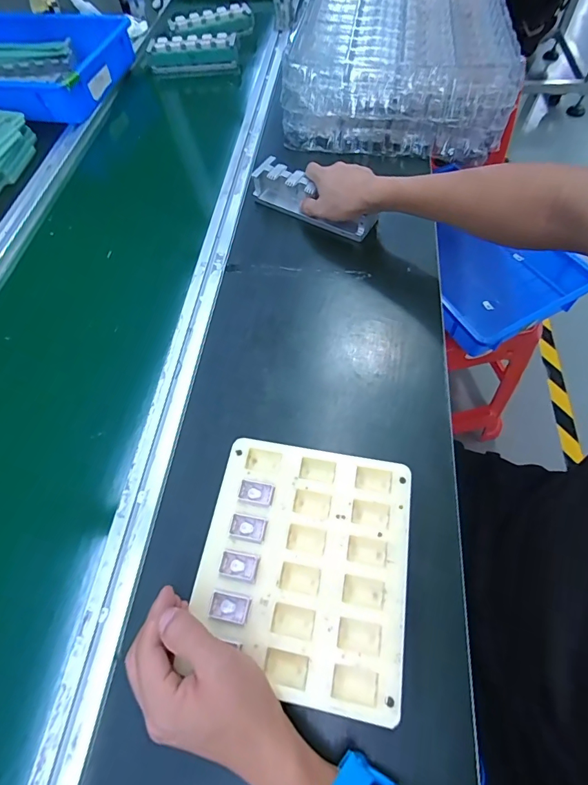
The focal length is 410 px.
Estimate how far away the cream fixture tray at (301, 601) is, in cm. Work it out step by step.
Endpoints: (299, 446), (299, 706)
Actual span ≈ 23.1 cm
Span in pixels = 706 - 446 = 260 px
Depth = focal length · actual span / span in pixels = 410 · 23.1 / 260 = 36.4 cm
